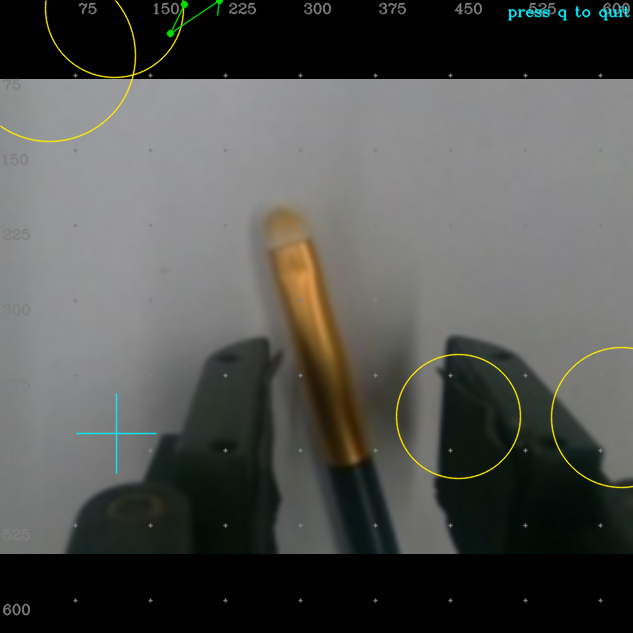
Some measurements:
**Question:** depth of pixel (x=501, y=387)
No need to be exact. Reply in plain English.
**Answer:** Depth: 3 inches.

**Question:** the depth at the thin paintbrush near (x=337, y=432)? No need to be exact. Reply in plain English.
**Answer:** It's roughly 4 inches from the lens.

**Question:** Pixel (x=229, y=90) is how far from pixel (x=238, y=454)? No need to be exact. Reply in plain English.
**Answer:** approx 2 inches

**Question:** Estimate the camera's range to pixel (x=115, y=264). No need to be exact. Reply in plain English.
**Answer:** The depth is 4 inches.

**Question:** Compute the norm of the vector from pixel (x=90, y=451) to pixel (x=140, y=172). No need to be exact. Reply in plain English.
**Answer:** About 2 inches, straight-line.

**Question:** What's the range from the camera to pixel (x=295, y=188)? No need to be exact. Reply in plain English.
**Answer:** 4 inches or so.

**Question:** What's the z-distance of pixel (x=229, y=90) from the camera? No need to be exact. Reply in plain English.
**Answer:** Roughly 4 inches.

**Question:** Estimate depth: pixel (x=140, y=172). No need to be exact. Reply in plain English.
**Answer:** It's about 4 inches away.

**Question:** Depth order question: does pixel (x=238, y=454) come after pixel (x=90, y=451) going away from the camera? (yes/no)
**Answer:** No.

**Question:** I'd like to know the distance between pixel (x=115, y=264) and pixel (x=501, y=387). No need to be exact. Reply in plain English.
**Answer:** Looks like 2 inches.

